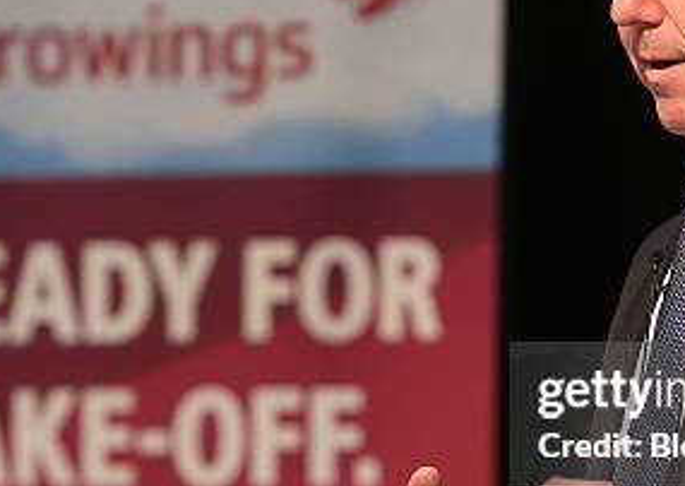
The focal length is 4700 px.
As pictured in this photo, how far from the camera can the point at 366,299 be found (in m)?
9.21

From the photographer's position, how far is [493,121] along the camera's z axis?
29.8ft

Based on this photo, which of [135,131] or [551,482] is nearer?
[551,482]

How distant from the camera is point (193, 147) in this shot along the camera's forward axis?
9.42 m

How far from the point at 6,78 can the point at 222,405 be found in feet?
2.73

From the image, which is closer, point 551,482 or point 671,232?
point 551,482

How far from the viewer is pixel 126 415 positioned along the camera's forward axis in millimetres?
9379

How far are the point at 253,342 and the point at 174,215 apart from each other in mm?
331

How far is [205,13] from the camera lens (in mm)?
9400

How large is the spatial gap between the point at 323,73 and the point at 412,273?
447mm

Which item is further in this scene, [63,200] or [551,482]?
[63,200]

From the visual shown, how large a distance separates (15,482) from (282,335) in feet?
2.13

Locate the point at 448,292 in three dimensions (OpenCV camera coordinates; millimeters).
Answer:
(206, 96, 9132)

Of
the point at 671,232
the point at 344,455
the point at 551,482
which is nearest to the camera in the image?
the point at 551,482

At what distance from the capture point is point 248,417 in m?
9.26

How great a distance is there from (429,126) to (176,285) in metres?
0.62

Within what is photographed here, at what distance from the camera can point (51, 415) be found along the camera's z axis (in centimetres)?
942

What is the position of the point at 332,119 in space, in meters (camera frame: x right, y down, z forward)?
(-0.02, -0.25, 9.31)

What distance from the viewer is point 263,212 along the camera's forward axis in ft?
30.6

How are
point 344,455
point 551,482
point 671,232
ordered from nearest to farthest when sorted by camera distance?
point 551,482 → point 671,232 → point 344,455

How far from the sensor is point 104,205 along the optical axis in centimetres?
945

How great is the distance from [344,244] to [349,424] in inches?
14.1

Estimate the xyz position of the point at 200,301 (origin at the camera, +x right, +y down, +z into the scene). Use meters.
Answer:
(-0.28, 0.12, 9.34)
